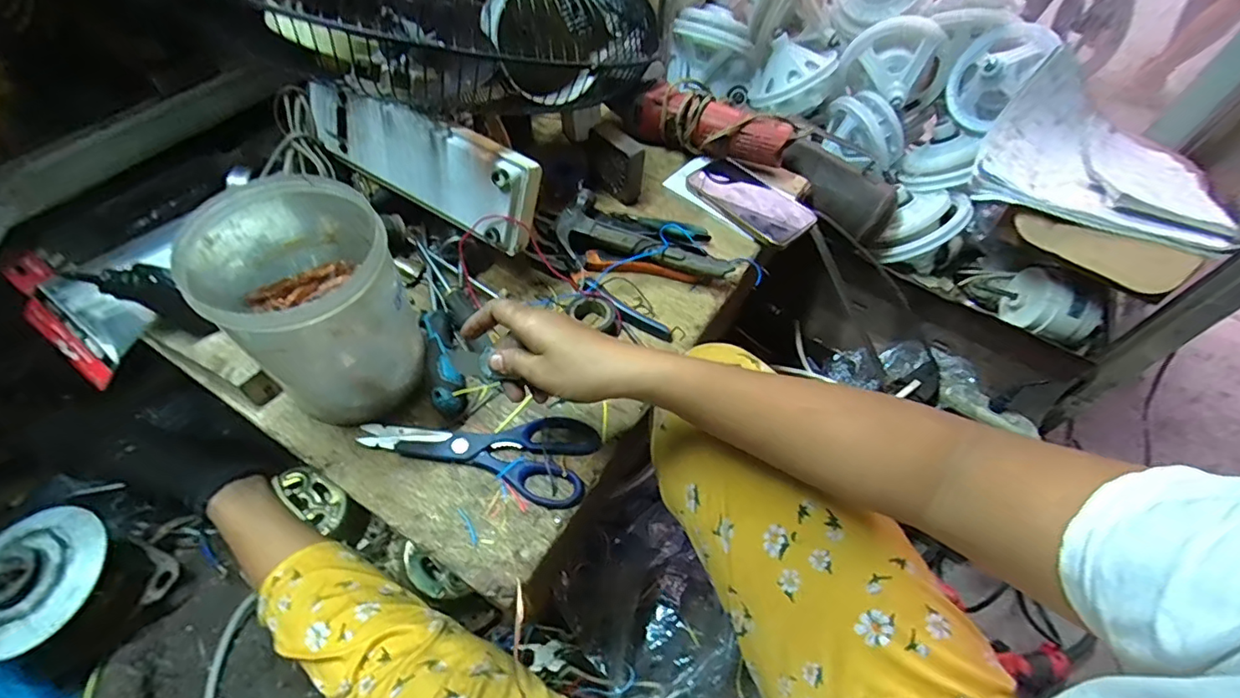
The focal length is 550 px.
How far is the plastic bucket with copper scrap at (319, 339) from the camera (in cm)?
46.1
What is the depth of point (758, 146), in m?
0.712
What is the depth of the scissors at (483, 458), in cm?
50.3
